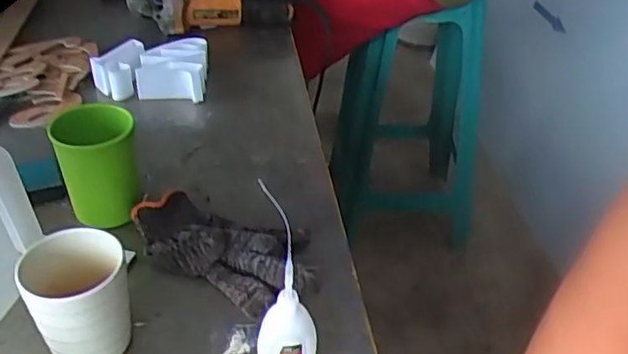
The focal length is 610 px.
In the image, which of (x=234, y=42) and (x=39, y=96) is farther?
(x=234, y=42)

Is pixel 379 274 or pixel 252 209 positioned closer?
pixel 252 209

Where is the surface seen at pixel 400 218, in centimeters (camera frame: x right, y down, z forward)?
(25.0, 12.0, 177.0)

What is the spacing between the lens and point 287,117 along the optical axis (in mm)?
803

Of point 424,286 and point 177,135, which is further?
point 424,286

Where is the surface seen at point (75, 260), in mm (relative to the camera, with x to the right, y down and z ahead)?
(-187, 65, 482)

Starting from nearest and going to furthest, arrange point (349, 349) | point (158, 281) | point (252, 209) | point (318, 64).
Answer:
point (349, 349) → point (158, 281) → point (252, 209) → point (318, 64)

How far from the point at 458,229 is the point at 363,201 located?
0.322m

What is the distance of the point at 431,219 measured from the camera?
72.09 inches

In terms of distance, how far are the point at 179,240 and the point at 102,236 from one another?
112mm

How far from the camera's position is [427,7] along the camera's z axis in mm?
1396

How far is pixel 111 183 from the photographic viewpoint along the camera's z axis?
0.583 metres

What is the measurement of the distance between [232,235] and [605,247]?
33.0cm

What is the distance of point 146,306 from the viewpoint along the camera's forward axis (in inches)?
21.11

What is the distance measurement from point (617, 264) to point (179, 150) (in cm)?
53.3

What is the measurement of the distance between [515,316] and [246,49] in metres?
0.986

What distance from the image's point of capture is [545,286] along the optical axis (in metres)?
1.642

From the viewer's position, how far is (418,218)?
1.808 m

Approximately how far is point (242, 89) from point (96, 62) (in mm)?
206

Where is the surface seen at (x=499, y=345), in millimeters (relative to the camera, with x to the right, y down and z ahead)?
(430, 391, 1426)

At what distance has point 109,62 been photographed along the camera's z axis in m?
0.842

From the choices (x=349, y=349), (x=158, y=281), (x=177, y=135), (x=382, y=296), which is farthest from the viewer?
(x=382, y=296)

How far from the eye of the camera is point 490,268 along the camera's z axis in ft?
5.625
